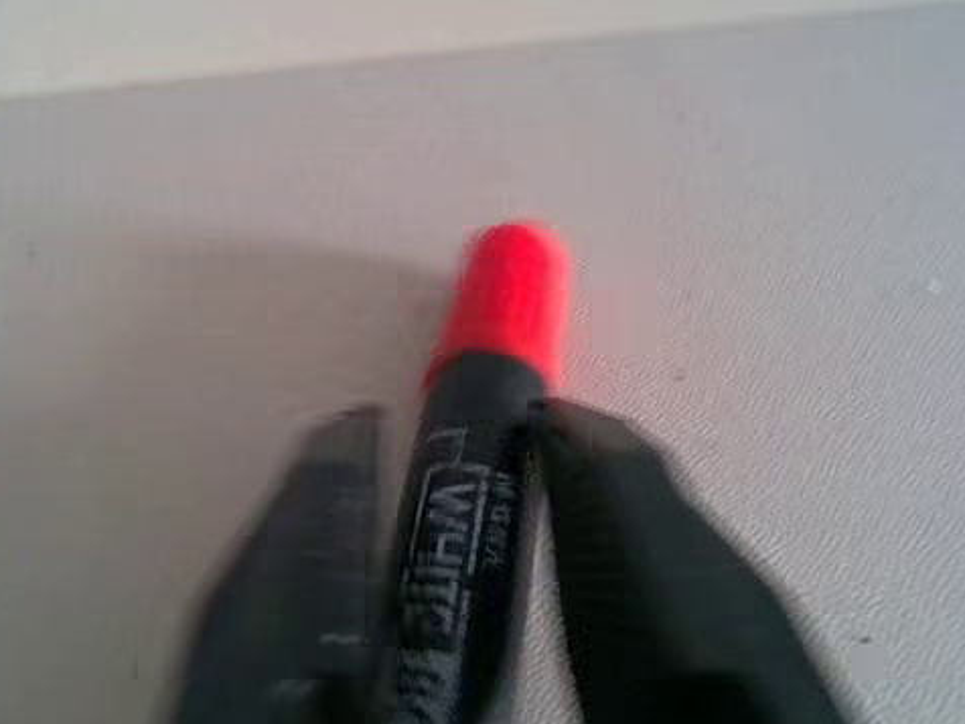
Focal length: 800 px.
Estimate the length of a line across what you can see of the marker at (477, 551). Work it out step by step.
Real size ≈ 1.5 cm
Endpoints: (395, 541), (528, 558)
Apparent size = sqrt((528 - 395)^2 + (558 - 541)^2) = 134 px
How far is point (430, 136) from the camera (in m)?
0.159
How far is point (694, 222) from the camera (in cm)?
14.8
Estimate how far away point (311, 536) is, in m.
0.072
